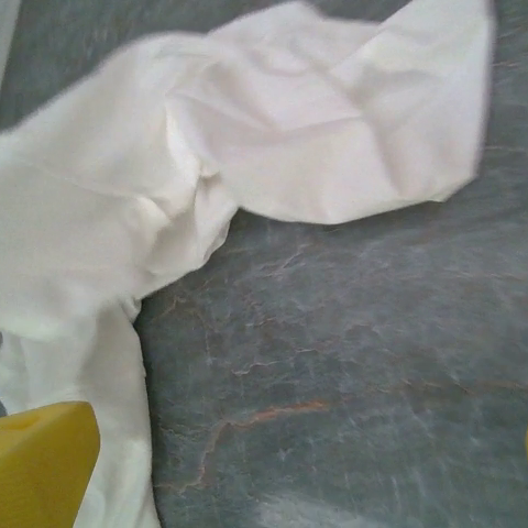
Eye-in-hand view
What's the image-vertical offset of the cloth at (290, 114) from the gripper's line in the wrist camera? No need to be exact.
Relative to where the jaws point in the wrist view, the cloth is 0.04 m up.
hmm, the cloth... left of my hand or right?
With the gripper as reference, the cloth sits to the left.
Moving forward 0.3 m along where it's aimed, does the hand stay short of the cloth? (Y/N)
N
